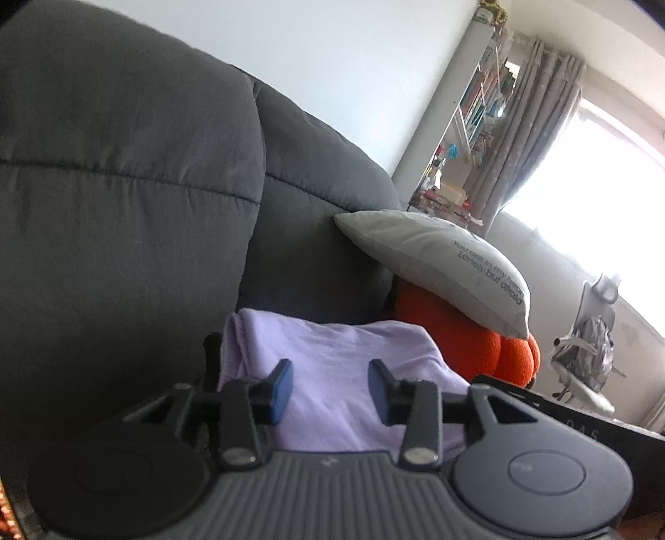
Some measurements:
Operator: Please determine how far apart the surface at x=445, y=77 and the surface at x=277, y=455 are.
Robot: Looks like 157.6 cm.
Operator: What is the distance between the surface at x=492, y=130 and the surface at x=584, y=296, measured point to point?
Robot: I get 131.1 cm.
Operator: The surface at x=277, y=455 — depth?
Robot: Around 6.1 cm.
Operator: Which is at a greater distance from the camera, the surface at x=262, y=243 or the surface at x=150, y=134?
Robot: I'd go with the surface at x=262, y=243.
Operator: Figure out whether the surface at x=445, y=77 or the surface at x=492, y=130 is nearer the camera.
Robot: It's the surface at x=445, y=77.
Operator: What's the range from the camera to the surface at x=584, y=296?
Robot: Roughly 145.1 cm from the viewpoint.
Operator: depth from camera for the surface at x=180, y=96
Robot: I'd say 26.3 cm.
